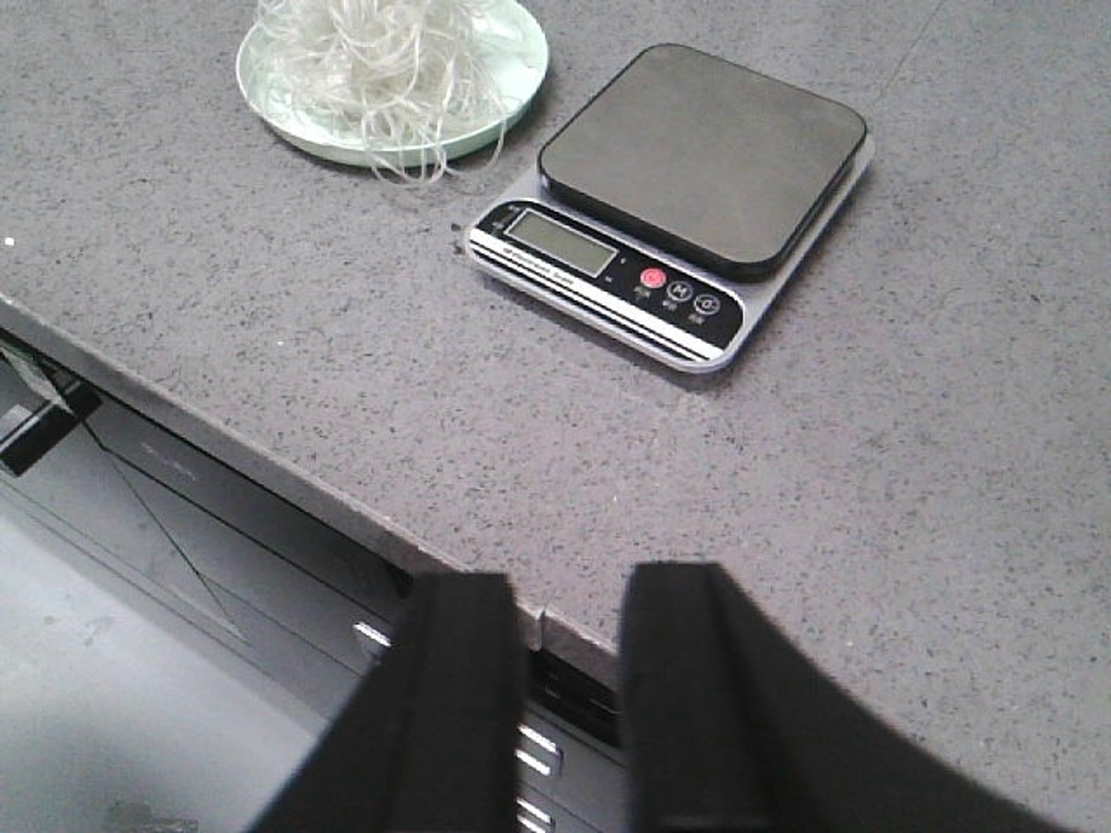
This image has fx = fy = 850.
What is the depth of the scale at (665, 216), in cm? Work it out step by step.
Physical size ≈ 14.2 cm
Edge pixels: (569, 121), (789, 275)
Size in the image = √((789 − 569)² + (275 − 121)²) = 269 px
Distance = focal length × physical size / size in the image = 850 × 14.2 / 269 = 44.9 cm
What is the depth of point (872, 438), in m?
0.384
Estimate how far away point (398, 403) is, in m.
0.388
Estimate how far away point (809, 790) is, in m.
0.069
